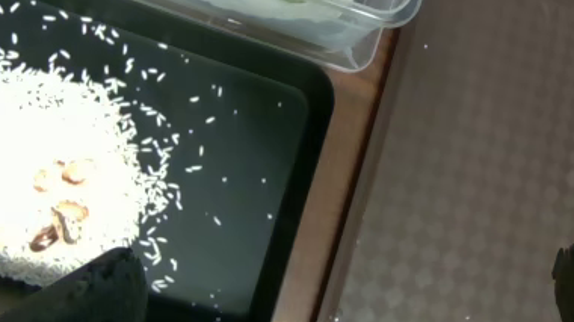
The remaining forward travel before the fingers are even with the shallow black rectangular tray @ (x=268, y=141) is 224 millimetres.
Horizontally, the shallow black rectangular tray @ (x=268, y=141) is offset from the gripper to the left.
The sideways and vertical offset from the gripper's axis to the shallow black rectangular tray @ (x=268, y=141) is 55 millimetres left and 107 millimetres down.
